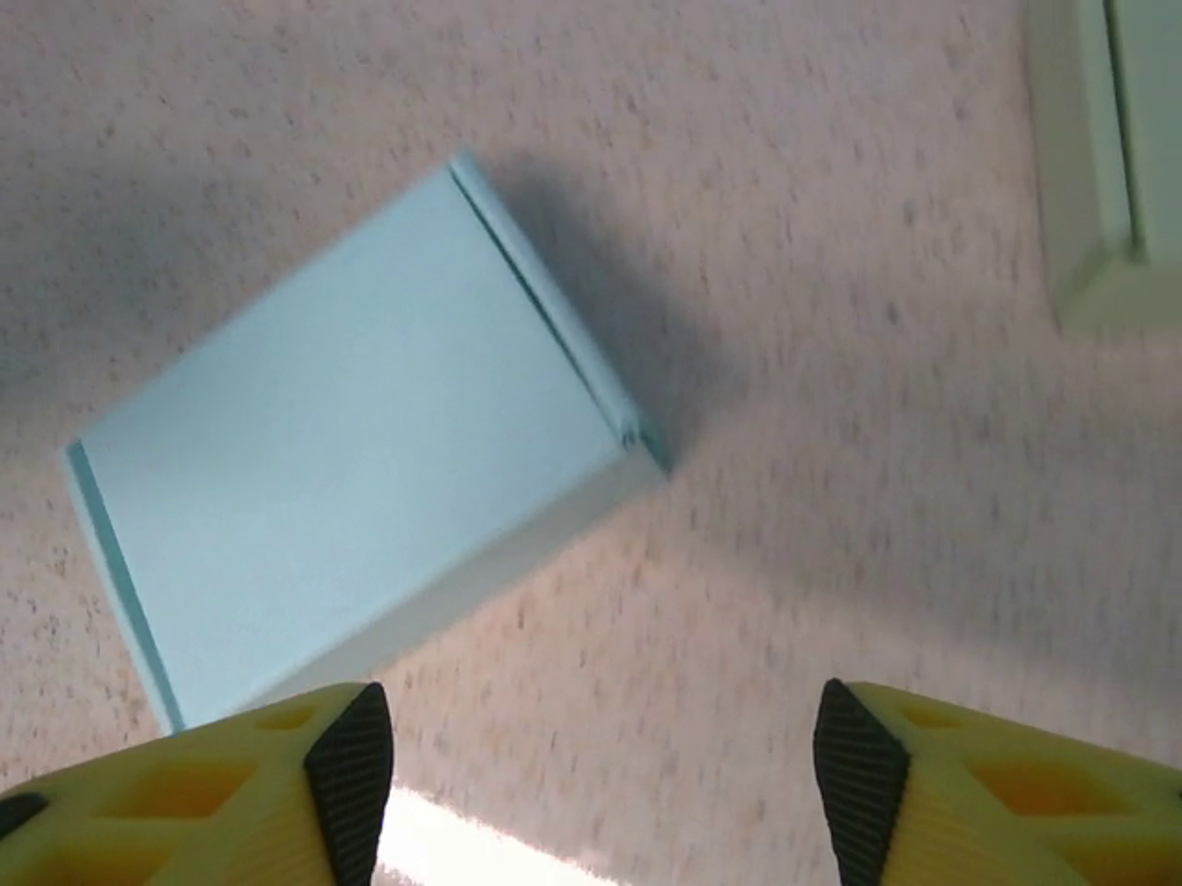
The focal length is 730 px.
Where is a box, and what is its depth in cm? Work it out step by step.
Location: (409, 423)
Edges: (119, 619), (572, 310)
Apparent size = √((572 - 119)² + (619 - 310)²) = 548 px
Physical size ≈ 15.4 cm
Distance = focal length × physical size / apparent size = 730 × 15.4 / 548 = 20.5 cm
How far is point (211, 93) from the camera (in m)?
0.289
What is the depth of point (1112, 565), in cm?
18.4
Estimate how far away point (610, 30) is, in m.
0.250
